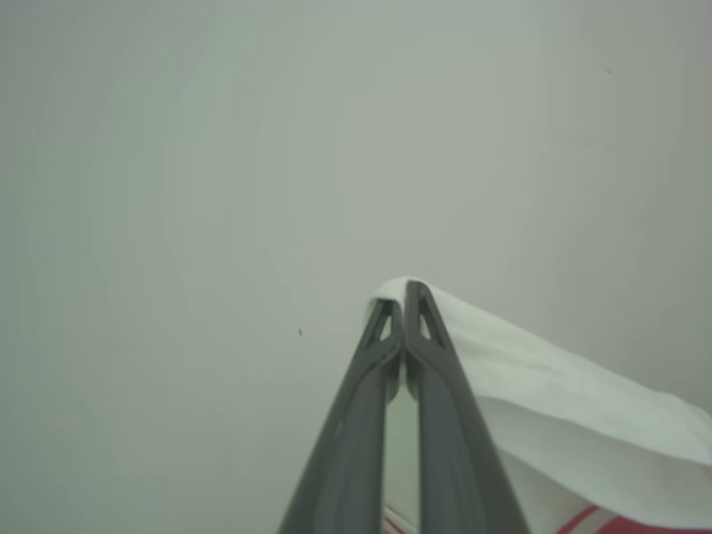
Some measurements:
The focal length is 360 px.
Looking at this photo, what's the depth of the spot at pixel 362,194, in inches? 18.3 inches
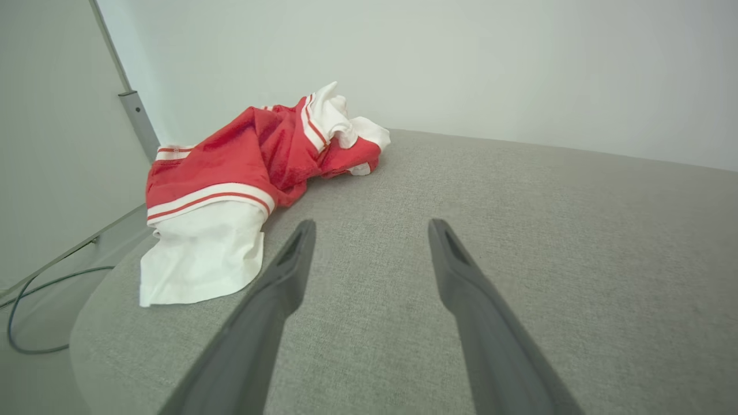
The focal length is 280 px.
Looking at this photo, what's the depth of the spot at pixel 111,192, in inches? 27.2 inches
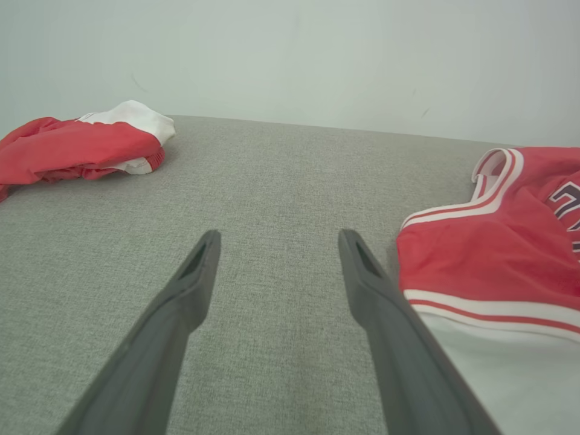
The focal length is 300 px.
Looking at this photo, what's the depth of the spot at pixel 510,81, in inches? 22.3 inches
